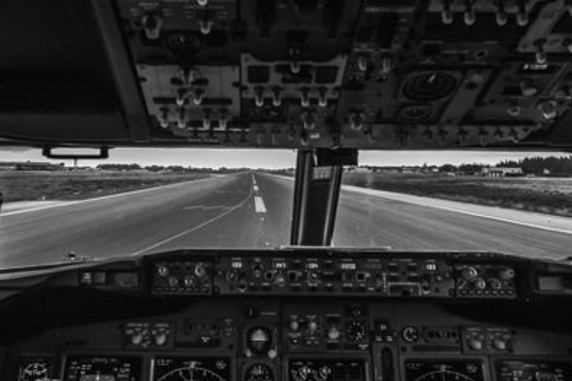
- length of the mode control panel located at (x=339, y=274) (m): 0.79
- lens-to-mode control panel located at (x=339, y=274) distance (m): 1.32
